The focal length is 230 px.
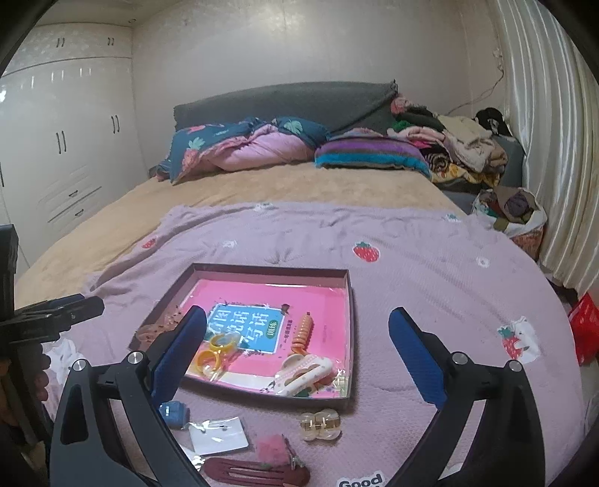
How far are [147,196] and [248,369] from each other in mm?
1263

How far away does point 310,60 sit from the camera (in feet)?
5.41

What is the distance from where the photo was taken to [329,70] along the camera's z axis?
167.9 centimetres

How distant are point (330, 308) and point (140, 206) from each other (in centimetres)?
107.8

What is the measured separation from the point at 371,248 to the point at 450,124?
167.0 centimetres

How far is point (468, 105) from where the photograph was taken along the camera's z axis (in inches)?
54.49

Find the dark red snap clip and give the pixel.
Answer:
(254,476)

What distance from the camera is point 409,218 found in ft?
1.94

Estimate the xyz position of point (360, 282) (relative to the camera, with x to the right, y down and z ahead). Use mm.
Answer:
(111, 64, 394)

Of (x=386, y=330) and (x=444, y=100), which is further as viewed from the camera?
(x=444, y=100)

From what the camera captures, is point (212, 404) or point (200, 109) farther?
point (200, 109)

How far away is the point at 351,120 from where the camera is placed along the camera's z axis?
5.693ft

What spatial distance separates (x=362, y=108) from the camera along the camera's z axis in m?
1.68

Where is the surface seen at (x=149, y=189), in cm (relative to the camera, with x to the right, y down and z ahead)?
(-97.1, -37.0, 124.9)

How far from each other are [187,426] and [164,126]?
2859mm

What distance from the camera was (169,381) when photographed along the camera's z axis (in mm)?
67

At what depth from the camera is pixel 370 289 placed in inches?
14.82

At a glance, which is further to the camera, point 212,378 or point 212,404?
point 212,378
